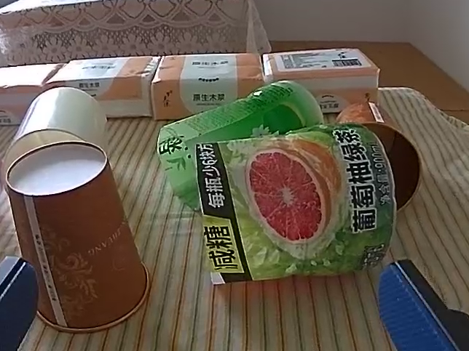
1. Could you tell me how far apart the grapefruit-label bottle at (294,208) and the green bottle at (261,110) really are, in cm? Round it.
12 centimetres.
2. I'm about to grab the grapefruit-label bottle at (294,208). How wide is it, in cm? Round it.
9 centimetres.
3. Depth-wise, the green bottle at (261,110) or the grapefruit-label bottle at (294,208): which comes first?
The grapefruit-label bottle.
